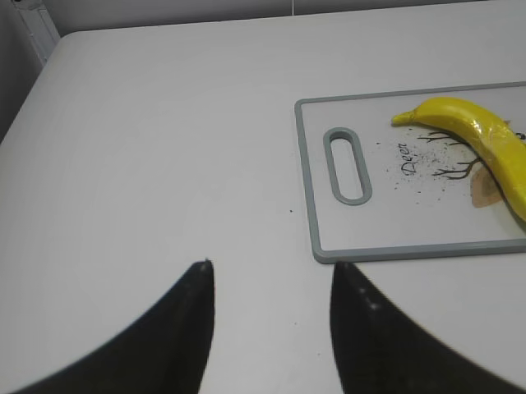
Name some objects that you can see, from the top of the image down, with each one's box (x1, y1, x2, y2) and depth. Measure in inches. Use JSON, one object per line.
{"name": "white cutting board", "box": [296, 83, 526, 263], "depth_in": 15.3}
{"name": "yellow banana", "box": [391, 97, 526, 221], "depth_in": 16.1}

